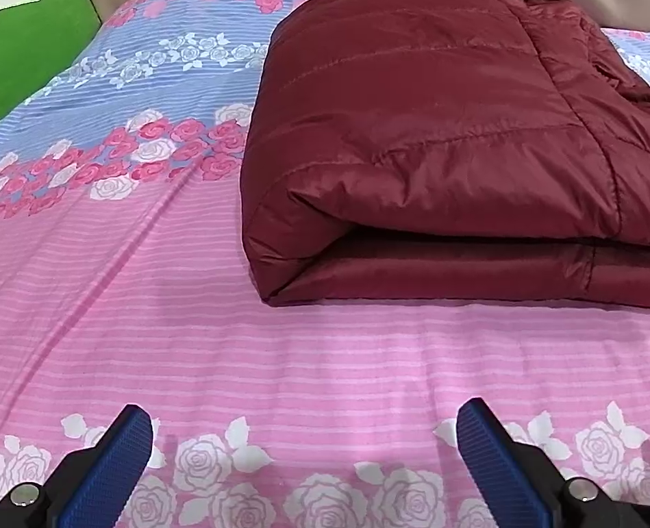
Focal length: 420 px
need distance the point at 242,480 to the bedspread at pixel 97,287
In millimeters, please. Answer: 133
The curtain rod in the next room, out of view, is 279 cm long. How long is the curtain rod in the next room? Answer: 279 cm
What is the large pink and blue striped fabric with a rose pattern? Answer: It is a floral bedspread or bed sheet.
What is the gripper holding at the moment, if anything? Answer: Nothing
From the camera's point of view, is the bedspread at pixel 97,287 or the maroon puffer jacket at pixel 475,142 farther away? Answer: bedspread
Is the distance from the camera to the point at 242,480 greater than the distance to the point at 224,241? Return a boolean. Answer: False
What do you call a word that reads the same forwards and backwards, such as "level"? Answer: A palindrome
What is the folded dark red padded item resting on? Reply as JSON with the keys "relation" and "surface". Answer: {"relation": "on", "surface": "floral bedspread"}
